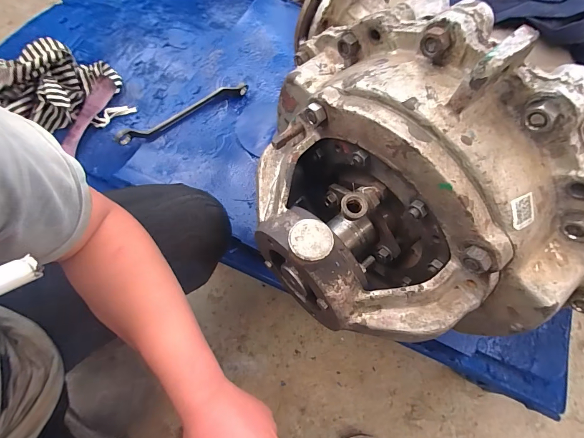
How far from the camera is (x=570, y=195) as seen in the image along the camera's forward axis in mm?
309

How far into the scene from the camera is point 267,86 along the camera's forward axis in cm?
82.8

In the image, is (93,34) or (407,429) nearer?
(407,429)

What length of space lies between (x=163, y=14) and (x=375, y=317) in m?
0.963

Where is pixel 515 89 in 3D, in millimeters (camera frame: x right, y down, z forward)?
(206, -120, 297)

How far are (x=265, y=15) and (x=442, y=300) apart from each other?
0.883 metres

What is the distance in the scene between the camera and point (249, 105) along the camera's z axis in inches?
31.29

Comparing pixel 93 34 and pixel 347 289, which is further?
pixel 93 34

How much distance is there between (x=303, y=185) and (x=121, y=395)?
667mm

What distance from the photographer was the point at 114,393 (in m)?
0.748

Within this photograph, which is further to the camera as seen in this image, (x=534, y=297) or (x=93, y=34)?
(x=93, y=34)

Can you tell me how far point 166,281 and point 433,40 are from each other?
37.2cm

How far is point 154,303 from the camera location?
1.141 ft

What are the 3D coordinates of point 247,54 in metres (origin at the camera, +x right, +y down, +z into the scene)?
(-0.116, -0.430, 0.843)

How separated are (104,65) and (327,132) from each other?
0.671m

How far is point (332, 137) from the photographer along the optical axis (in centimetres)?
38.5

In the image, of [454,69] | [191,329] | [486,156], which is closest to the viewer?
[486,156]

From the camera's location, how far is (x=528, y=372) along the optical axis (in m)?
0.604

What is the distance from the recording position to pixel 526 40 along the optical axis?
0.260m

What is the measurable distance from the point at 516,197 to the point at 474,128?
7.3 centimetres

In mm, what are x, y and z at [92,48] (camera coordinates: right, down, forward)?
(-516, -443, 836)

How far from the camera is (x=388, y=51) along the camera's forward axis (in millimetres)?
367

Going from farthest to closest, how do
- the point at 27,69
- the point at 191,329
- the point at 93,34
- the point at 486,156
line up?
the point at 93,34, the point at 27,69, the point at 191,329, the point at 486,156
